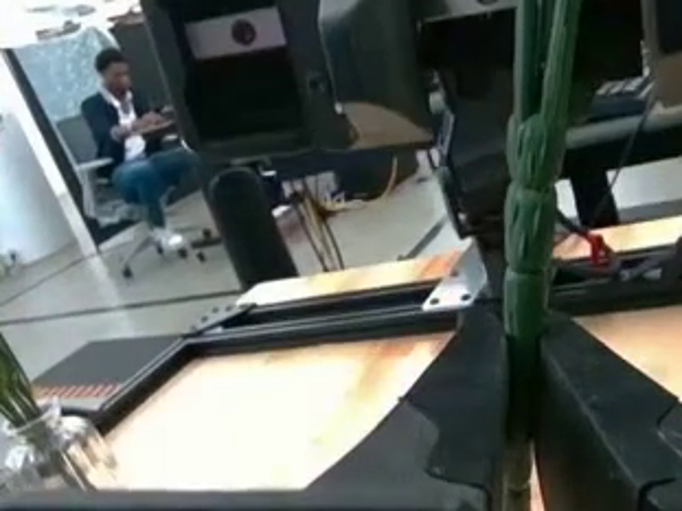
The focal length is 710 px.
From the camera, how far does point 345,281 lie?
81.5 centimetres

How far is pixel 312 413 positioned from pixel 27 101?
5.192 meters

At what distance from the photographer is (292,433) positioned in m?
0.555

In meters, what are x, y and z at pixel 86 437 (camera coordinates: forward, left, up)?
(0.481, 0.156, -0.113)

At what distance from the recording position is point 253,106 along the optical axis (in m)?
0.170

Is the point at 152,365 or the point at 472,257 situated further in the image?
the point at 152,365

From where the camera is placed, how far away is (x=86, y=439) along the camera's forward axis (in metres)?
0.481

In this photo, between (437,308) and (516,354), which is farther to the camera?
(437,308)

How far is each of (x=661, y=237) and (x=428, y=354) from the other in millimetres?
232

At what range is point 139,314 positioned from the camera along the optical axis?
3960mm

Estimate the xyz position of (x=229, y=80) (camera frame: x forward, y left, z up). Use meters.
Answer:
(0.170, 0.026, 0.041)

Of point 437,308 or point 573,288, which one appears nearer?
point 573,288

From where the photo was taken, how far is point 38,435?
0.471 m

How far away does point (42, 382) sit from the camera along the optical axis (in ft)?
11.578

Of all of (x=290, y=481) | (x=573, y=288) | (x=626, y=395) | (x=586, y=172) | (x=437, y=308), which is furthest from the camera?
(x=586, y=172)

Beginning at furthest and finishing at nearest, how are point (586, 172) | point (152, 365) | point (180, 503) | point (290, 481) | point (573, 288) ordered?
1. point (586, 172)
2. point (152, 365)
3. point (573, 288)
4. point (290, 481)
5. point (180, 503)

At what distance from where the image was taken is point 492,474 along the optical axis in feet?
0.198

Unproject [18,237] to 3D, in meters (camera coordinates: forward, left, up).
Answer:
(5.510, 2.279, 0.138)

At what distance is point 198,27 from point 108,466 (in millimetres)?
391

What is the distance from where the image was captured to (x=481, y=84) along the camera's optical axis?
16.8 centimetres

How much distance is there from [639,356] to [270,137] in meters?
0.381

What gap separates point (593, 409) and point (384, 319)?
0.577 metres

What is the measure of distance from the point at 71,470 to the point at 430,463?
458 millimetres
